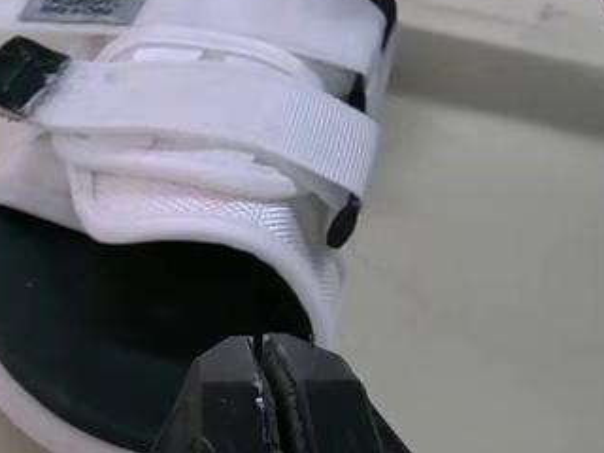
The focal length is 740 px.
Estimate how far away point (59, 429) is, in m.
0.170
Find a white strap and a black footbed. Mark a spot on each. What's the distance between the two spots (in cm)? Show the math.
White strap: pixel (210, 104), depth ≈ 18.3 cm
Black footbed: pixel (97, 327), depth ≈ 18.5 cm
Difference across the image ≈ 6.2 cm
Depth difference = 18.5 - 18.3 = 0.2 cm
Straight-line distance = √(difference across the image² + depth difference²) = √(6.2² + 0.2²) = 6.2 cm
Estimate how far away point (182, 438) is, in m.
0.070
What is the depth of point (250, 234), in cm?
16.9
